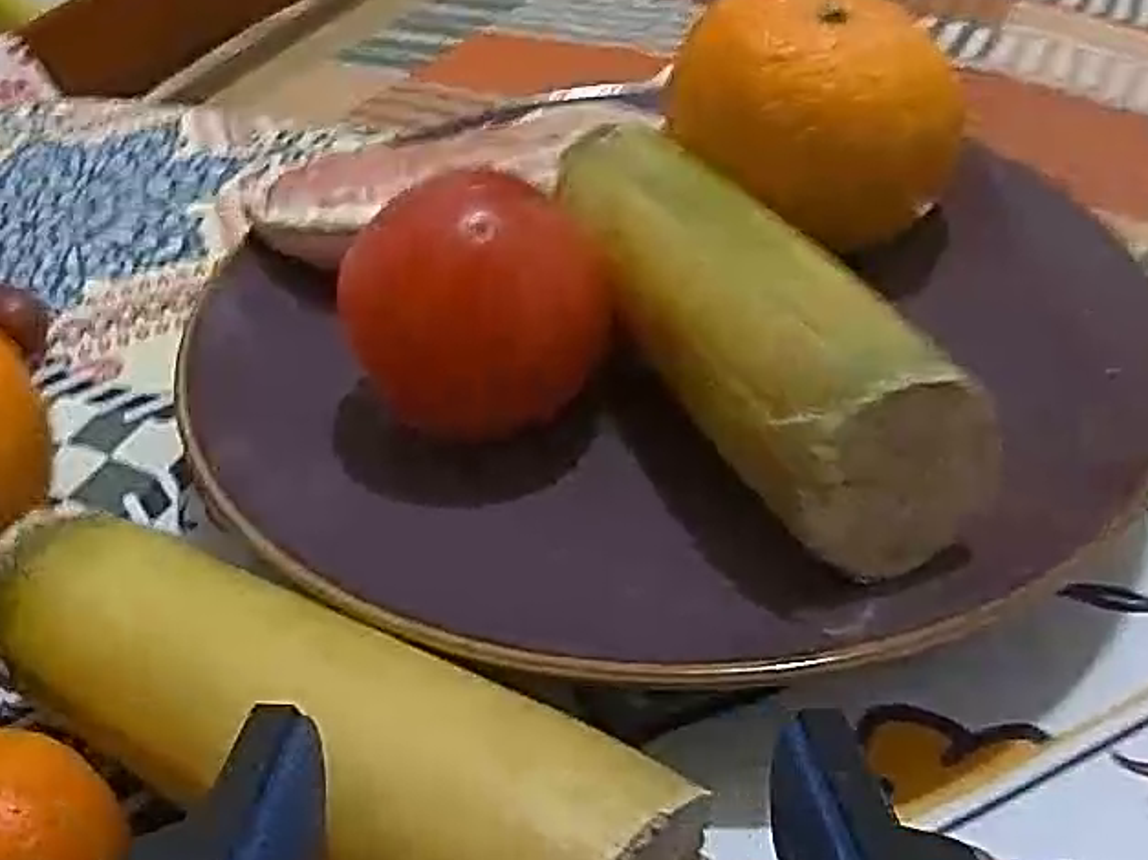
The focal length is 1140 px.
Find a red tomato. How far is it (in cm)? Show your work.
Location: (475, 304)
Endpoints: (413, 185), (539, 423)
Span in pixels = √((539 - 413)² + (423 - 185)²) = 269 px
Actual span ≈ 4.7 cm
Distance = focal length × actual span / span in pixels = 1140 × 4.7 / 269 = 19.9 cm
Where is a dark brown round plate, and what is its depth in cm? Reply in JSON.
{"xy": [595, 544], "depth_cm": 18.5}
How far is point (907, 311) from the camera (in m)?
0.23
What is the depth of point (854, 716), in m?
0.17
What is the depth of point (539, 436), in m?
0.21
